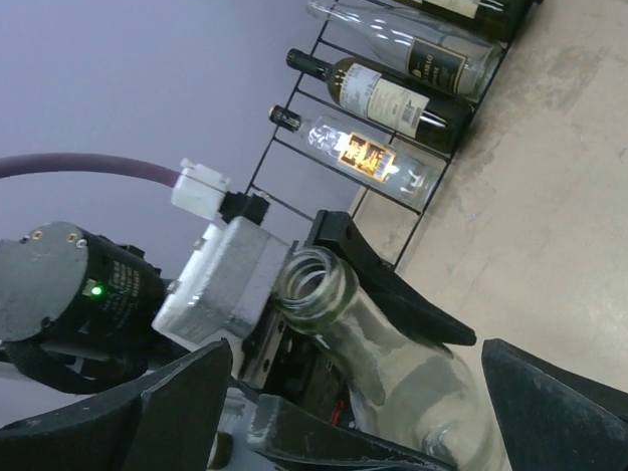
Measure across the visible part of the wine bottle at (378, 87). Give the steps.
Physical span ≈ 7.0 cm
Endpoints: (366, 118), (385, 71)
Apparent span = √((385 − 366)² + (118 − 71)²) = 51 px
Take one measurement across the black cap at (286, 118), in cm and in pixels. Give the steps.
Physical span ≈ 5.3 cm
Endpoints: (269, 110), (299, 125)
Apparent span = √((299 − 269)² + (125 − 110)²) = 34 px
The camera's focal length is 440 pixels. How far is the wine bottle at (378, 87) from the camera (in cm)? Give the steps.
Depth = focal length × physical span ÷ apparent span = 440 × 7.0 ÷ 51 = 60.4 cm
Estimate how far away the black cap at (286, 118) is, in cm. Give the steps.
Depth = focal length × physical span ÷ apparent span = 440 × 5.3 ÷ 34 = 68.6 cm
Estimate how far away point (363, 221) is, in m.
0.794
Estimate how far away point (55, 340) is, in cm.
19.3
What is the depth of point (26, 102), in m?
0.659
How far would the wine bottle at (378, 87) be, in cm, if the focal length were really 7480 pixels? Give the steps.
Depth = focal length × physical span ÷ apparent span = 7480 × 7.0 ÷ 51 = 1026.7 cm
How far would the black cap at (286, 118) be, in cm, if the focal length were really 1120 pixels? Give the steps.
Depth = focal length × physical span ÷ apparent span = 1120 × 5.3 ÷ 34 = 174.6 cm
